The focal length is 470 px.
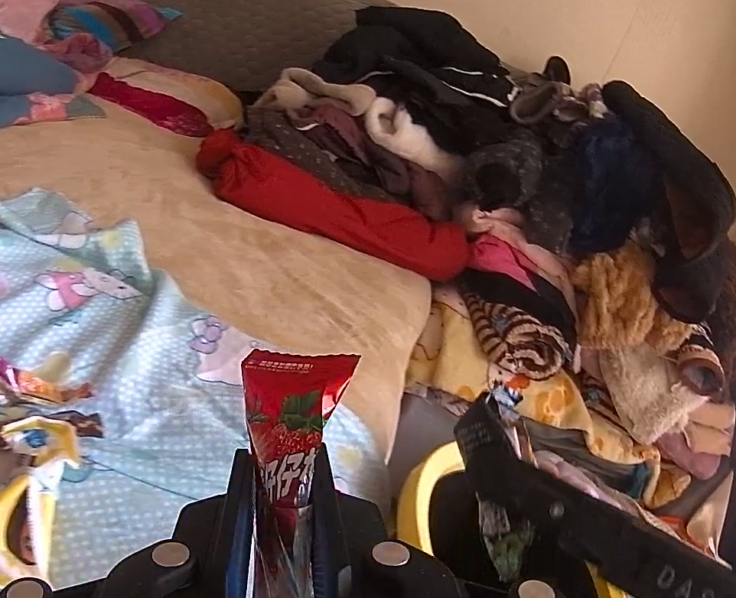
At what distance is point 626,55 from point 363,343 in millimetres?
1606

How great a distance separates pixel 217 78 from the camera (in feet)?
4.356

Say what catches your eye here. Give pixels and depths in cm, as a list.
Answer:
- long red strawberry wrapper (291,432): 9.6 cm
- light blue blanket (138,340): 31.2 cm
- yellow packet (0,525): 14.4 cm
- bin (417,487): 32.4 cm

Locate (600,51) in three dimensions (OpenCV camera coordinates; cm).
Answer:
(88.0, -90.0, 138.9)

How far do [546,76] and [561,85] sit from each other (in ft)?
1.582

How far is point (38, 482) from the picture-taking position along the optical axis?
17.7cm

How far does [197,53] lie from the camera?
1.311 metres

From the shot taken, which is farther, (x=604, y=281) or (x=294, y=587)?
(x=604, y=281)

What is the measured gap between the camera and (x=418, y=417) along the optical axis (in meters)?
0.882

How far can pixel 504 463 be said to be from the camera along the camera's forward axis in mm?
158

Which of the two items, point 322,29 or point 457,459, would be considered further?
point 322,29

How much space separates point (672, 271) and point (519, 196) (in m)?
0.332

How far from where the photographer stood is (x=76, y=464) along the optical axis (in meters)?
0.191

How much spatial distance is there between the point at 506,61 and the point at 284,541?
5.629 ft

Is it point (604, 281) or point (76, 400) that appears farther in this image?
point (604, 281)

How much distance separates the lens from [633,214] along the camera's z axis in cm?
83.6

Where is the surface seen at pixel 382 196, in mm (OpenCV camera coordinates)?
(33, -203, 919)

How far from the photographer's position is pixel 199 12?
128.8 cm
